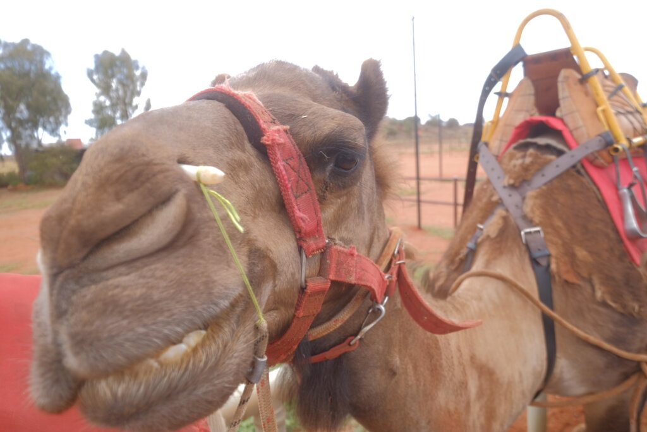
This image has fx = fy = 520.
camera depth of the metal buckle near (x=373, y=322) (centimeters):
78.4
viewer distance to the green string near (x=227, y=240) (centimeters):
54.3
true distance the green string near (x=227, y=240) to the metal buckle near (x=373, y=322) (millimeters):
329
